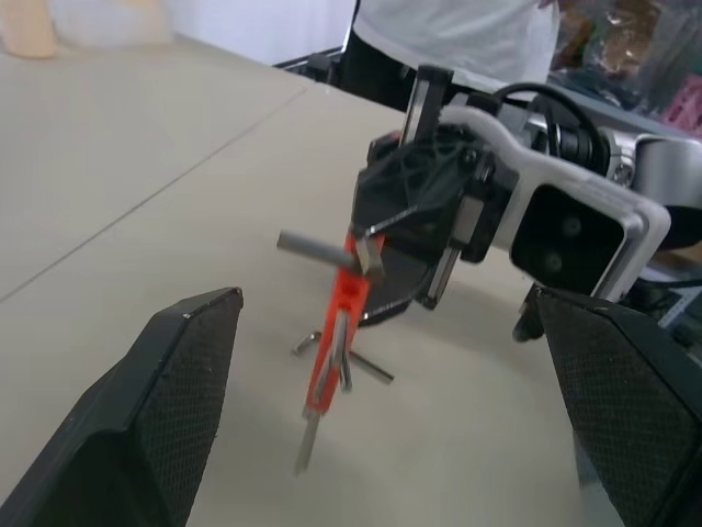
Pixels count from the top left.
Which has more distance from the camera: the spot at pixel (223, 385) or the spot at pixel (550, 43)? -> spot at pixel (550, 43)
Need depth of the spot at pixel (284, 105) from the camera. In cm, please. -> 62.9
Depth of the spot at pixel (162, 496) from the viewer? In cm, please. -> 6.3
The spot at pixel (76, 48) — depth? In cm, please. -> 58.8
How much more distant than the spot at pixel (199, 415) is the spot at pixel (511, 114)? In cm, please. -> 15.6
How much distance lies between the spot at pixel (223, 385) and the spot at pixel (199, 415), point to point? In cm, please. -> 1.3
How far is the spot at pixel (162, 496) to the spot at pixel (550, 43)? In cm, please. -> 104.3
